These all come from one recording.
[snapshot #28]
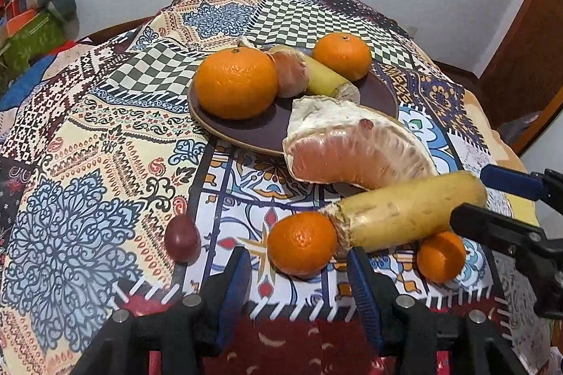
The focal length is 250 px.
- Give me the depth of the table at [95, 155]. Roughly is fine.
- 15 centimetres
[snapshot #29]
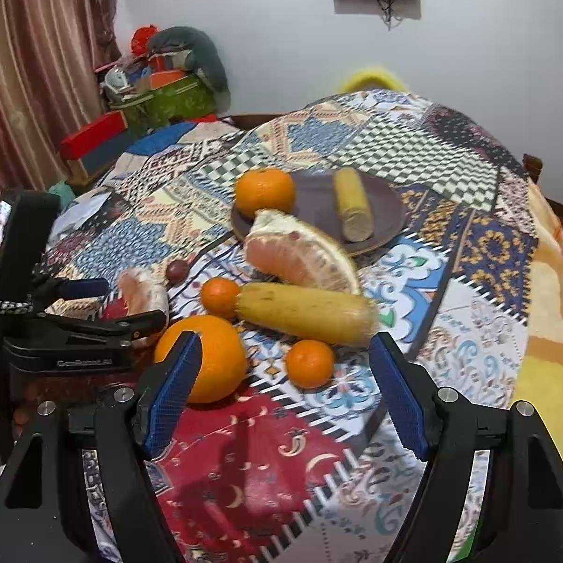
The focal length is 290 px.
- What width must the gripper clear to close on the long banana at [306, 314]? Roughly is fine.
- 3 centimetres
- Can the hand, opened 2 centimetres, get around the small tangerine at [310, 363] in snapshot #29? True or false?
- False
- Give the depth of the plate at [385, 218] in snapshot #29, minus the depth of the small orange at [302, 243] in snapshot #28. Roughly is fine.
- 17 centimetres
